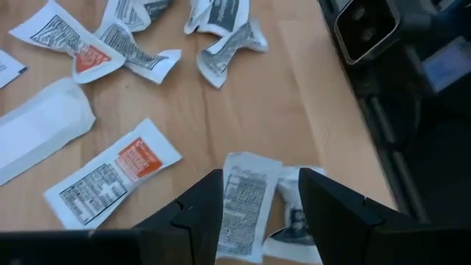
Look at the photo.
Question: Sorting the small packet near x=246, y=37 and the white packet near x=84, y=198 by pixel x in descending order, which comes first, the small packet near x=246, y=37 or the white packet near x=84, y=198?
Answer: The small packet.

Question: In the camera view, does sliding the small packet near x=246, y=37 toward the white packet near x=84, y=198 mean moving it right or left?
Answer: Left.

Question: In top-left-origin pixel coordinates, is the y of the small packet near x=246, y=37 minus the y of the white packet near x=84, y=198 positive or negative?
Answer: Negative.

